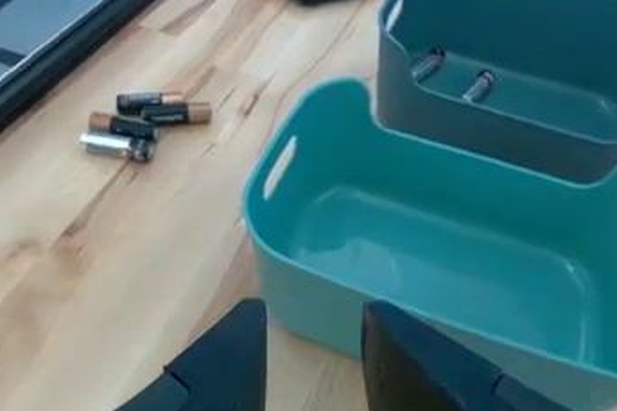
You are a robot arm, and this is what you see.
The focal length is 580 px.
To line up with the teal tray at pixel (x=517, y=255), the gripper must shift right.
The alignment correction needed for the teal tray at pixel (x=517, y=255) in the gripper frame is 14 cm to the right and 8 cm down.
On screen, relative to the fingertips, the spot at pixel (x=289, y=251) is higher.
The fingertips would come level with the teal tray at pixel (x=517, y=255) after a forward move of 23 cm.
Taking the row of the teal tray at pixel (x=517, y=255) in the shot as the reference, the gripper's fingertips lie below it.
